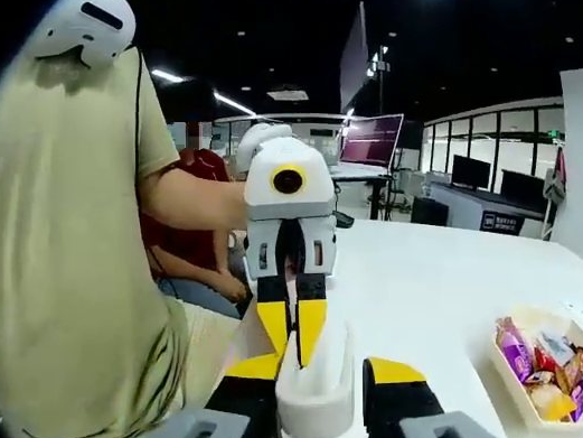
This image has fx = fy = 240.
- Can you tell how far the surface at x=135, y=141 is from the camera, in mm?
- 251 millimeters
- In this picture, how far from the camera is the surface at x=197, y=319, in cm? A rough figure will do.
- 37 centimeters
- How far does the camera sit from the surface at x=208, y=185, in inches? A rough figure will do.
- 13 inches
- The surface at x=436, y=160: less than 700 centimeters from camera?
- Yep
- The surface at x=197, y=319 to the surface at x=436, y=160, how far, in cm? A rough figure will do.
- 610 centimeters
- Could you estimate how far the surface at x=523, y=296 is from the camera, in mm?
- 252 millimeters
